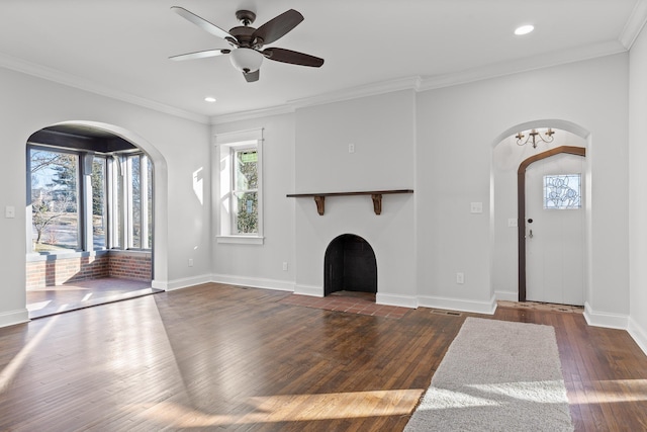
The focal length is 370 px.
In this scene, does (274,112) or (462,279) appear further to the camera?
(274,112)

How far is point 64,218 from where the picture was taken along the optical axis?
22.2ft

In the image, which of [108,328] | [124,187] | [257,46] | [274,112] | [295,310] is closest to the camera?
[257,46]

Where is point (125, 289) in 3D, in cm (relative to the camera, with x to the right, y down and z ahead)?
(-311, 116, 585)

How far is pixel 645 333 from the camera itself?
311 cm

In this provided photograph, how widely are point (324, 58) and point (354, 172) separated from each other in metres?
1.56

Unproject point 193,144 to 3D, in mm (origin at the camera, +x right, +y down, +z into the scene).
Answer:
(-2155, -1191, 6164)

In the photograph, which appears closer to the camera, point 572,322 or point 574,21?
point 574,21

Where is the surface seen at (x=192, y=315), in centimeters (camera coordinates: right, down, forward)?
(-151, 114, 429)

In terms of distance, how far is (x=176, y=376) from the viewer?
2648mm

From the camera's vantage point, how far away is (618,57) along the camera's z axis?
368 centimetres

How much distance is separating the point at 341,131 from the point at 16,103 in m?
3.70

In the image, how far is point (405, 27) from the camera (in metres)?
3.31

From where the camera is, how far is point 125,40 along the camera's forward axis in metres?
3.54

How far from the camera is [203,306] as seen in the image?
15.5 feet

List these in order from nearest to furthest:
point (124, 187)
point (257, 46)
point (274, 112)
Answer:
1. point (257, 46)
2. point (274, 112)
3. point (124, 187)

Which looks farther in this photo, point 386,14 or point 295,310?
point 295,310

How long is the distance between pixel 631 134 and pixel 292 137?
4061mm

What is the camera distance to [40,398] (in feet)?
7.68

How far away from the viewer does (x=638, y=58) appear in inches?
131

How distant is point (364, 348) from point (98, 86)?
4.48 m

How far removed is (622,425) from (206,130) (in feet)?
20.5

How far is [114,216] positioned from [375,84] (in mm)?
5676
